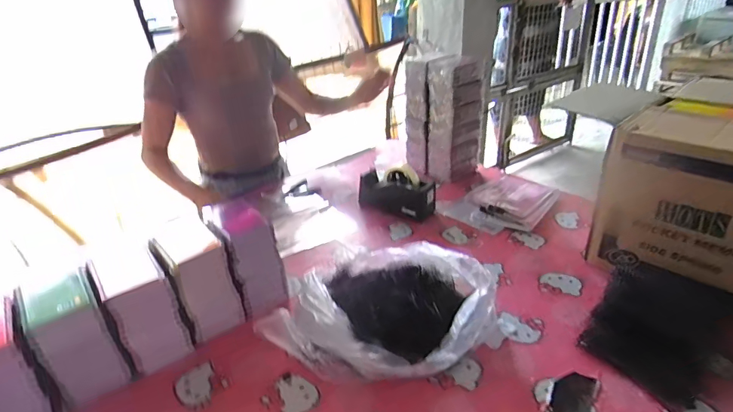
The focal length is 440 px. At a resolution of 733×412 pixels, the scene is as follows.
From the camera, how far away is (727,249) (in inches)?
28.80

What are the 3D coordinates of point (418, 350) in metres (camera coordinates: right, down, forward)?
(0.081, 0.222, 0.671)

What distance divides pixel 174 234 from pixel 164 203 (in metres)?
0.12

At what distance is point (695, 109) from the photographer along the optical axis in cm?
89.1

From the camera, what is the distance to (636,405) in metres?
0.62

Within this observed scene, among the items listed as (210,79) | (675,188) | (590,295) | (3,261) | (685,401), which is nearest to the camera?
(685,401)

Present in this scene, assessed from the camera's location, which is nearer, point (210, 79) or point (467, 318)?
point (467, 318)

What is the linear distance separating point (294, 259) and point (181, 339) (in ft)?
1.11

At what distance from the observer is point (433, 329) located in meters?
0.70

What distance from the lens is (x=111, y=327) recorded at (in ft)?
2.21

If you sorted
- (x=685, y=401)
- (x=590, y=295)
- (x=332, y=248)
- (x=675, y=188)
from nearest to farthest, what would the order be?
(x=685, y=401)
(x=675, y=188)
(x=590, y=295)
(x=332, y=248)

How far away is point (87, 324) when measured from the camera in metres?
0.65

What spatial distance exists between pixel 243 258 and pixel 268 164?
0.67m

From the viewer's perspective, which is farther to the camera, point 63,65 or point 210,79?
point 63,65

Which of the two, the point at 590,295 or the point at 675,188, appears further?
the point at 590,295

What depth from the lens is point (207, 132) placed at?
4.245 ft

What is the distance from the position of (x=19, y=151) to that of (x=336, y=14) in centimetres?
141.2

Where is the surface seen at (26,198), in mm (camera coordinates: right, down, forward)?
(-1146, -24, 1470)

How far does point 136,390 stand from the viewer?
69.4 cm

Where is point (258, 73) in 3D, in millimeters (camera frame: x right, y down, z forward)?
(-333, -407, 1342)

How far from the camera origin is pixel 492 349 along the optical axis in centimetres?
73.3

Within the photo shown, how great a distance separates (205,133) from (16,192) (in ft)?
2.40

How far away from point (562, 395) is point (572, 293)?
25.6 centimetres
